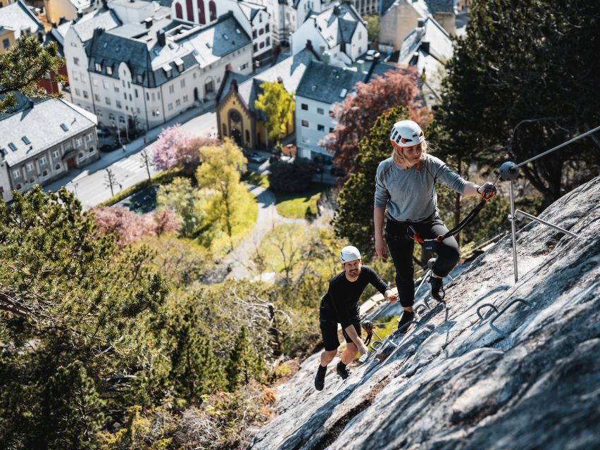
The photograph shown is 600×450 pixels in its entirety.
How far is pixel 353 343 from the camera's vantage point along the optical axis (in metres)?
12.4

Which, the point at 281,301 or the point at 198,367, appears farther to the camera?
the point at 281,301

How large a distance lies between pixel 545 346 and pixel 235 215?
153 ft

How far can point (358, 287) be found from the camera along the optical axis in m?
12.0

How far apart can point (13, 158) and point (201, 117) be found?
885 inches

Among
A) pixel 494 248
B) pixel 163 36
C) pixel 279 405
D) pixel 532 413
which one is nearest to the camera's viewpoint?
pixel 532 413

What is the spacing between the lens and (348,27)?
79506 millimetres

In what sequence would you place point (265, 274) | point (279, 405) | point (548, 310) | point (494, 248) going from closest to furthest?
point (548, 310)
point (494, 248)
point (279, 405)
point (265, 274)

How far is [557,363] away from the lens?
6968 millimetres

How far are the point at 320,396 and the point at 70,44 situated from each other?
75047mm

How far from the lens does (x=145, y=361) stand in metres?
17.9

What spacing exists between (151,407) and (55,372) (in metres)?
2.69

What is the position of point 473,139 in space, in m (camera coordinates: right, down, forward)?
(7.57, -3.72, 29.79)

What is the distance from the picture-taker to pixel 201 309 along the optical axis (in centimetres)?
2456

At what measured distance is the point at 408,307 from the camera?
12713mm

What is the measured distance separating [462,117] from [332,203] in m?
24.3

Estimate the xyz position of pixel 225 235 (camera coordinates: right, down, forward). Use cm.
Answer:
(-573, 81, 5265)

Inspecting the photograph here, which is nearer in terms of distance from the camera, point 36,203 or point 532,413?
point 532,413

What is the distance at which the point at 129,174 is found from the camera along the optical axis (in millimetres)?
67420

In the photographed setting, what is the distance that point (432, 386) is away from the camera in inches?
344

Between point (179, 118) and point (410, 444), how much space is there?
73262 mm

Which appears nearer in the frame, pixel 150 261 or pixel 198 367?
pixel 198 367

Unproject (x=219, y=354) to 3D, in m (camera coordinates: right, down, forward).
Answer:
(-2.73, 4.39, 23.12)
